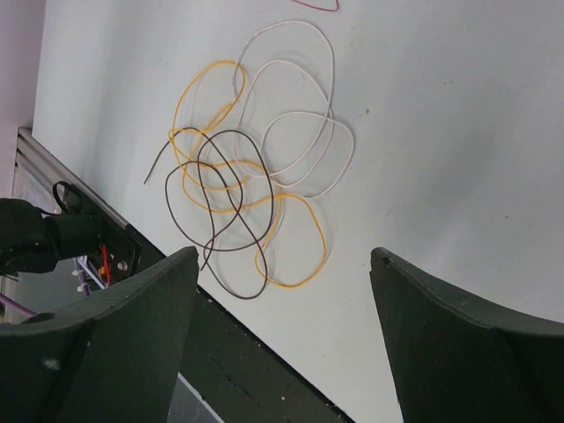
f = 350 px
Query: What distance is the surface at (18, 160) from the camera at, in centimeters? Answer in JSON.
Result: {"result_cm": 65.3}
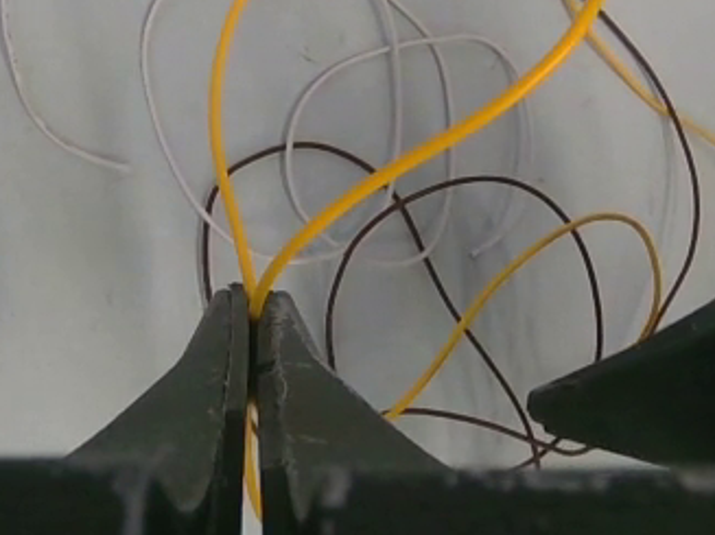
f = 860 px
Query: What distance is the surface at (252, 77) from the camera at, in centimeters? Answer in JSON.
Result: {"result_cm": 26.0}
